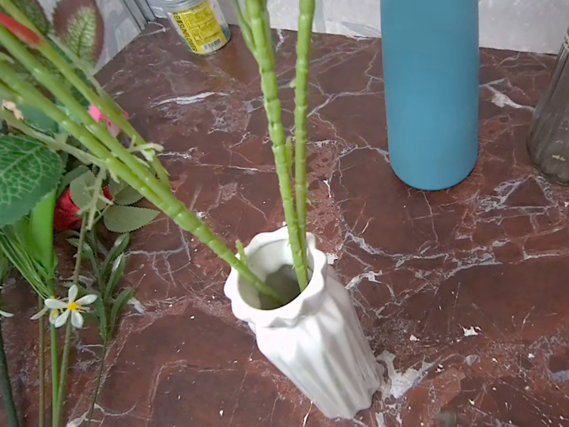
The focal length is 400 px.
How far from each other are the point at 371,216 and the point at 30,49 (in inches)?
13.02

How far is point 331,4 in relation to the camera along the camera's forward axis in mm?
658

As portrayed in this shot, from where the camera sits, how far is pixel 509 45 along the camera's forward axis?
1.707ft

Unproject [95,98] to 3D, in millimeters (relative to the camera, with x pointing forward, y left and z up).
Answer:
(169, 66, 39)

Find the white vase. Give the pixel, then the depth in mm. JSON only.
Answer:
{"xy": [305, 315], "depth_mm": 204}

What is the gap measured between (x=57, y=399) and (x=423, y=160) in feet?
1.32

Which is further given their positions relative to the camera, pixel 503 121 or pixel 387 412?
pixel 503 121

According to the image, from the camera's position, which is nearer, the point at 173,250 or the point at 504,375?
the point at 504,375

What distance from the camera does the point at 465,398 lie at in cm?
29.9

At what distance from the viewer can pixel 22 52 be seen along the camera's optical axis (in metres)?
0.14

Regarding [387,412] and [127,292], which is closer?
[387,412]

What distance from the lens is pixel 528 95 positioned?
45.8cm

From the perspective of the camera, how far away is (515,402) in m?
0.28

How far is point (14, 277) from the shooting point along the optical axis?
0.55 m

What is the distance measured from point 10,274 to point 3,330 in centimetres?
6.8

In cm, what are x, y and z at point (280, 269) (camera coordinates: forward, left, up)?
(22.7, 0.0, -2.9)

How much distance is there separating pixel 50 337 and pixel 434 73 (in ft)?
1.48

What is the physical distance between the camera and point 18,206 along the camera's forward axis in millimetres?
160
